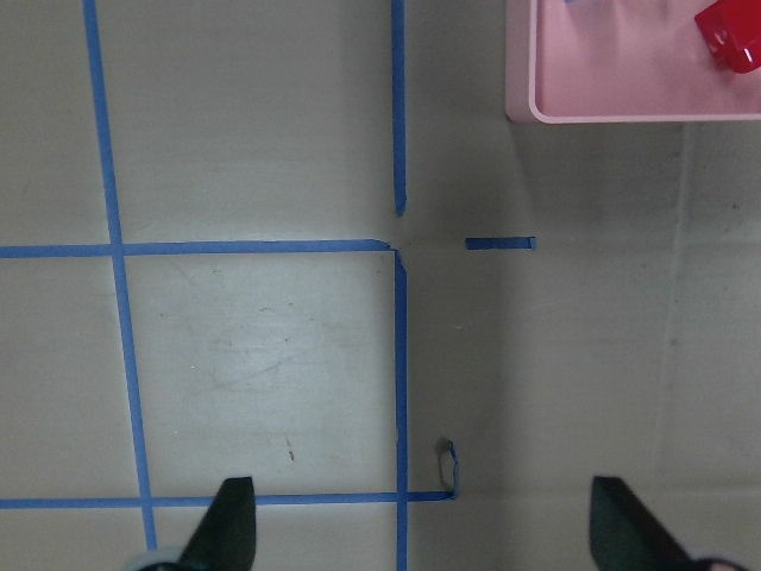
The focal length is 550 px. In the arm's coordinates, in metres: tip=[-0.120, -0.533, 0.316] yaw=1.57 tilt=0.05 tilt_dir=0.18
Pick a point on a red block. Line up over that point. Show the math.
Red block: pixel (727, 33)
Spot straight below the gripper: (397, 293)
Error right in the image ≈ 0.260 m
Error up in the image ≈ 0.201 m
Image right, in the arm's axes = (cos(yaw), sin(yaw)) = (cos(1.57), sin(1.57)) = (0.001, 1.000)
Image up, in the arm's axes = (-sin(yaw), cos(yaw)) = (-1.000, 0.001)
Move = error right * image right + error up * image up = 0.260 * (0.001, 1.000) + 0.201 * (-1.000, 0.001) = (-0.201, 0.260) m
Target = tip + move = (-0.120, -0.533) + (-0.201, 0.260) = (-0.321, -0.273) m
Distance to move = sqrt((-0.201)^2 + 0.260^2) = 0.329 m
Lined up before the move (within 0.02 m)? 0.329 >= 0.02, so no
